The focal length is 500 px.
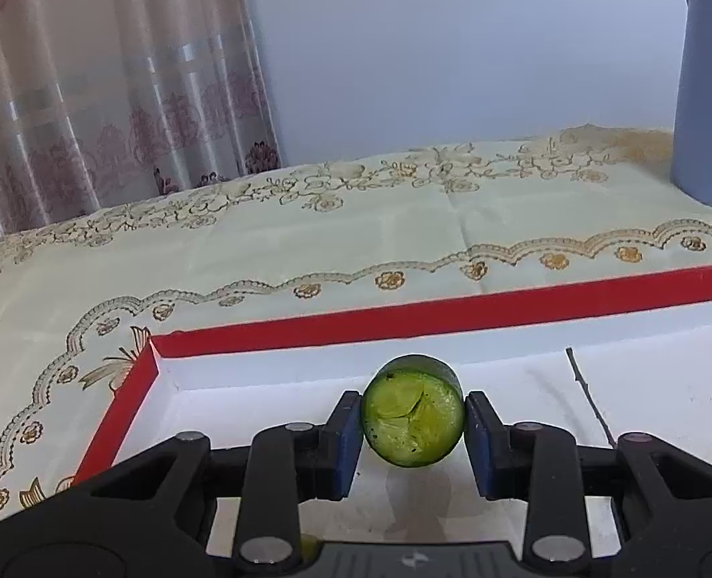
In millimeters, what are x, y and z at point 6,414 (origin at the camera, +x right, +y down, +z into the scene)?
(-230, 80, 258)

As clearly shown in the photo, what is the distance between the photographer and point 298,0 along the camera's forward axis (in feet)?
3.41

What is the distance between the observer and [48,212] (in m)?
0.84

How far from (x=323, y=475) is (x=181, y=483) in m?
0.03

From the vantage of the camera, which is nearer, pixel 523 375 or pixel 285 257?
pixel 523 375

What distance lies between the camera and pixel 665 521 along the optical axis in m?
0.06

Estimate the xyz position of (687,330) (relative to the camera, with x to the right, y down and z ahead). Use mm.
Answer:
(167, 22, 212)

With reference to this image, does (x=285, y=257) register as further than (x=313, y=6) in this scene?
No

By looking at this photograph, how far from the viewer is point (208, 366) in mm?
243

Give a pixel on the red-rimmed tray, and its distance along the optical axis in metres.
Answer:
(445, 311), 0.223 metres

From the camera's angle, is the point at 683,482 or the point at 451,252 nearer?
the point at 683,482

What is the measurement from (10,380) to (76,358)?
2.39 inches

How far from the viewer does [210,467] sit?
0.301 feet

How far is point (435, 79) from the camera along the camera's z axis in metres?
1.03

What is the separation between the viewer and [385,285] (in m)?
0.31

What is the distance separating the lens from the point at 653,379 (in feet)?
0.64

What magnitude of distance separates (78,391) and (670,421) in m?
0.32

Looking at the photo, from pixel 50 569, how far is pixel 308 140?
4.136 ft
